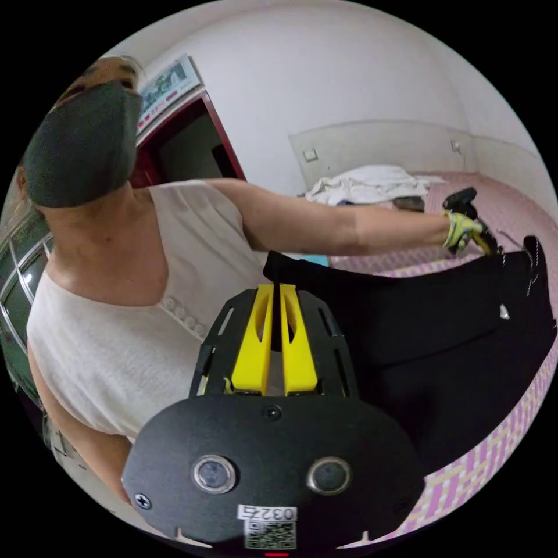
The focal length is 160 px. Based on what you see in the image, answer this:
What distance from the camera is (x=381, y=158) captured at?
870 mm

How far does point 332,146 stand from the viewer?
0.897 m

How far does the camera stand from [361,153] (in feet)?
2.896

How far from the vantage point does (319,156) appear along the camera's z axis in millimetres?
960

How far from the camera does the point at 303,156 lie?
0.980m

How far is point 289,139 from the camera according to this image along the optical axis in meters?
0.911

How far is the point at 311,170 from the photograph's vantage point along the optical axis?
1036 mm
